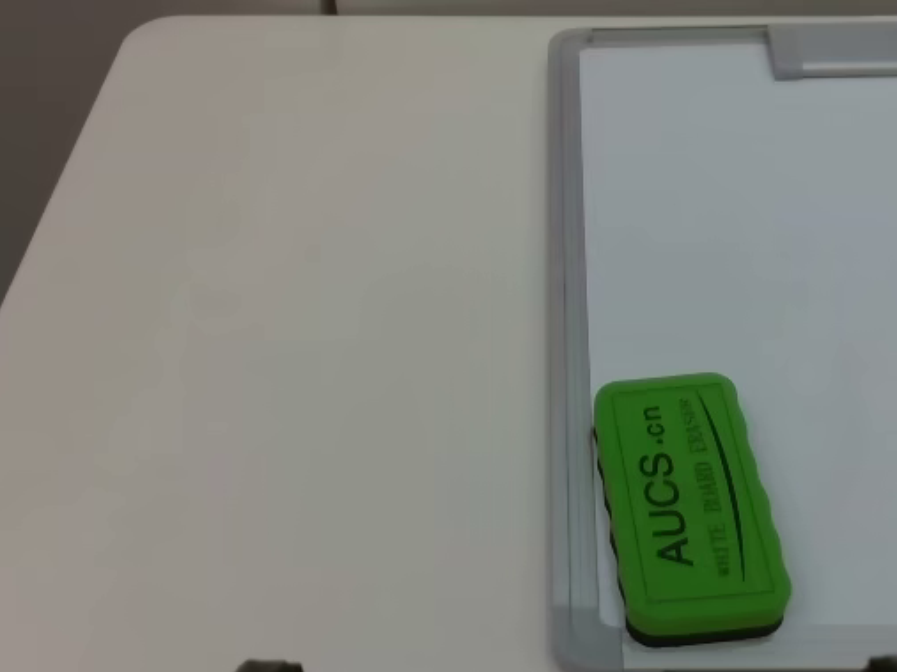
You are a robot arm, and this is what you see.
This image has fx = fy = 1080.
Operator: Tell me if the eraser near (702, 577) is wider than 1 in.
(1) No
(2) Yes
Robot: 2
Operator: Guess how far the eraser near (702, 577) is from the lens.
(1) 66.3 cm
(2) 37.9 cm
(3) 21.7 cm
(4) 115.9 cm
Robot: 2
